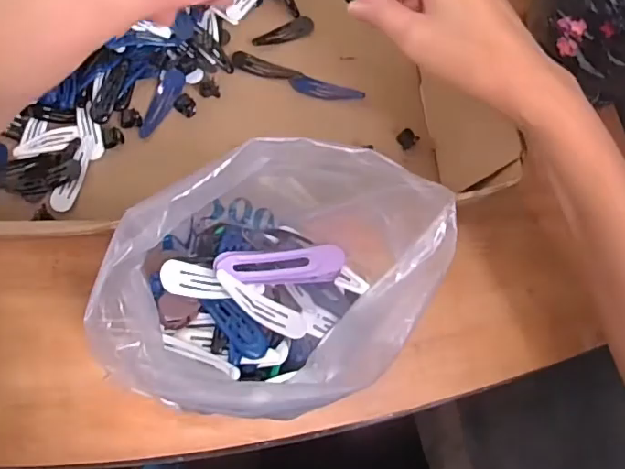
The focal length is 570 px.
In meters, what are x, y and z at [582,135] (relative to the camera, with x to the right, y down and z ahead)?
(0.126, -0.043, 0.240)

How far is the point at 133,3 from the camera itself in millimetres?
155

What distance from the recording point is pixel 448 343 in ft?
1.10

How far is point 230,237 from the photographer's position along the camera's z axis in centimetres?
25.8

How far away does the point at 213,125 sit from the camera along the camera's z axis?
1.097ft

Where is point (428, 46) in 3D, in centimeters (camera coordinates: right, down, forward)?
(5.6, -8.9, 25.6)

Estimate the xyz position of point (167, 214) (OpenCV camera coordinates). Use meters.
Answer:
(-0.047, -0.006, 0.178)

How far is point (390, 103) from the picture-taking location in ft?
1.19

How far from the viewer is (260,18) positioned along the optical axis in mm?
362

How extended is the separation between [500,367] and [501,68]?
0.625 feet

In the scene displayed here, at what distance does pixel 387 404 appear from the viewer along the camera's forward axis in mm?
317

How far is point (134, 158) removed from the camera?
319mm

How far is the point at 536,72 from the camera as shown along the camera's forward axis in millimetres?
240
